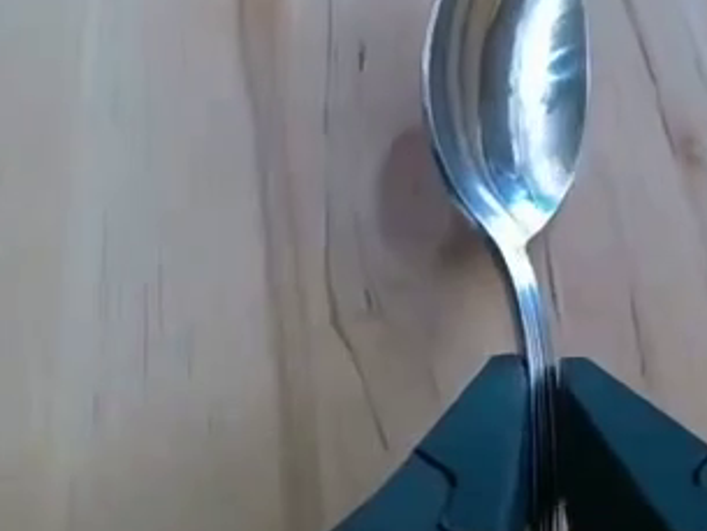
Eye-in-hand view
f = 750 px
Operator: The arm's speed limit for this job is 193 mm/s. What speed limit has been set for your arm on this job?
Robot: My arm's speed limit for this job is 193 mm/s.
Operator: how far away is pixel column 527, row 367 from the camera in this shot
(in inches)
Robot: About 4 in.
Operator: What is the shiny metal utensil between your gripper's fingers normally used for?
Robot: It is normally used for eating, stirring or scooping food.
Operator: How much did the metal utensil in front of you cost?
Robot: I can't tell from the photo.
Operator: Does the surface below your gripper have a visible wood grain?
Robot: Yes, it does.
